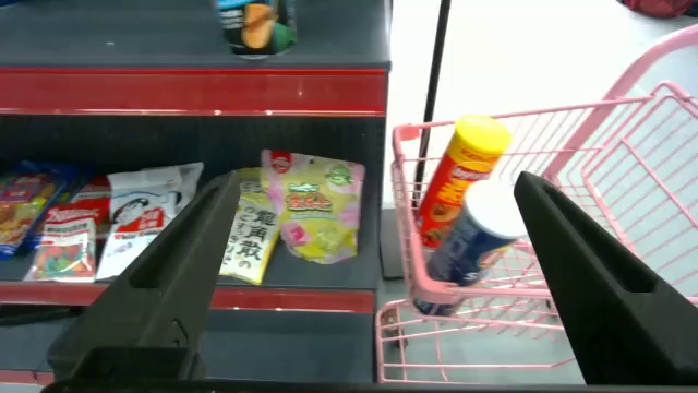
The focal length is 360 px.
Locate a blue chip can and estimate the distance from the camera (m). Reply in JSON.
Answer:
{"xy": [470, 242], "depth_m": 0.357}

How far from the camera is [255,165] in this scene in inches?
31.89

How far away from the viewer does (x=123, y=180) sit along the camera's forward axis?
2.394 ft

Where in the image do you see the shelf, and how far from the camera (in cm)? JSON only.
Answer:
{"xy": [196, 90], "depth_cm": 32.8}

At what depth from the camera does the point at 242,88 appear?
12.84 inches

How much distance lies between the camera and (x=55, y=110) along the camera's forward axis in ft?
1.112

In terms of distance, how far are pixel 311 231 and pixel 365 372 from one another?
0.503 meters

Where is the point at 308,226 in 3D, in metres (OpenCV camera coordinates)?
(-0.065, 0.049, 0.615)

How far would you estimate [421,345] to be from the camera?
1076 mm

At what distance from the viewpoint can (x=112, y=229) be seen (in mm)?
674

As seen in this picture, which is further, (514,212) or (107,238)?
(107,238)

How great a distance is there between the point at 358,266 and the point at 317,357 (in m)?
0.420

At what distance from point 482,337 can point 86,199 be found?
3.564ft

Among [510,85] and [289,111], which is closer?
[289,111]

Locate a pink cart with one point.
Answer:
(513, 118)

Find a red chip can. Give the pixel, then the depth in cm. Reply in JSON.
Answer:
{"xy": [456, 179], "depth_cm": 46.2}

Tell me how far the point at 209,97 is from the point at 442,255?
0.960ft

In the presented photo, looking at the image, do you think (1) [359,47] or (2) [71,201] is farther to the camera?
(2) [71,201]

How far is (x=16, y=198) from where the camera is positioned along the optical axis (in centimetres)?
74.3

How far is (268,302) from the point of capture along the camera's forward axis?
646mm

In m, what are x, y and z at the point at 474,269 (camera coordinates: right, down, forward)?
(0.137, 0.075, 0.379)
